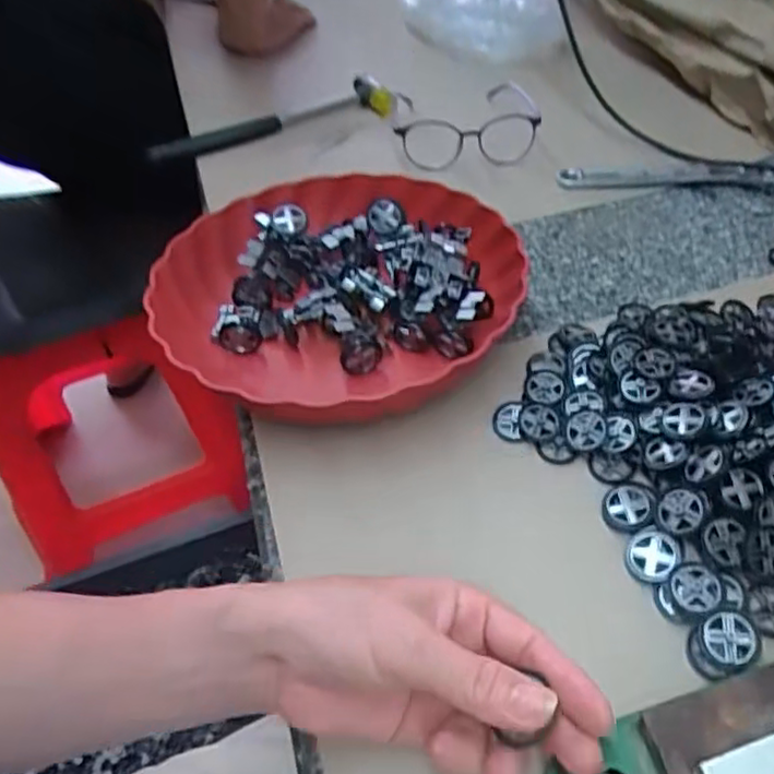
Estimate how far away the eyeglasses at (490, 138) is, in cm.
71.3
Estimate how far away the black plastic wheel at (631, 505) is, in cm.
39.0
